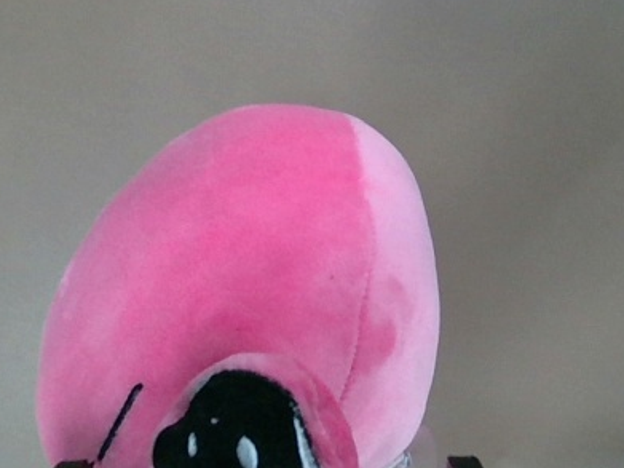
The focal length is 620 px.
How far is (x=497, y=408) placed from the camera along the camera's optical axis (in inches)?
26.75

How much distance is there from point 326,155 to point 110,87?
16.49 inches

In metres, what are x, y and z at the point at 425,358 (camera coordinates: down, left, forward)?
(0.041, -0.037, 0.201)

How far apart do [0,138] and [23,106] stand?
0.133 feet

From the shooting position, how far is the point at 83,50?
0.552 metres

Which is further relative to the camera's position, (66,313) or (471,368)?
(471,368)

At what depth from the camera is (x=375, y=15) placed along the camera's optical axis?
1.750 ft

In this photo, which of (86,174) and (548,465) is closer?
(86,174)

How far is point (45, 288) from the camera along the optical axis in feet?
2.104

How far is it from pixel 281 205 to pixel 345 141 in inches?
1.51

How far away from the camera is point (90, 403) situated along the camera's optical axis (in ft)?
0.592

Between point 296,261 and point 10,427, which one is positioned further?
point 10,427

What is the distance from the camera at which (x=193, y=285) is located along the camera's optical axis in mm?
179

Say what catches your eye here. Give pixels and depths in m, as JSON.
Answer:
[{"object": "toy", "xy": [259, 272], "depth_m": 0.179}]

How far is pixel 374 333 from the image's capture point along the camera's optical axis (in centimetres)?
17.8

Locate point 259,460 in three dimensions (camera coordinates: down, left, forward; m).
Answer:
(0.052, 0.012, 0.141)

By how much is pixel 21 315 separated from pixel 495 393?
0.519m

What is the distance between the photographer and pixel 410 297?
191 mm
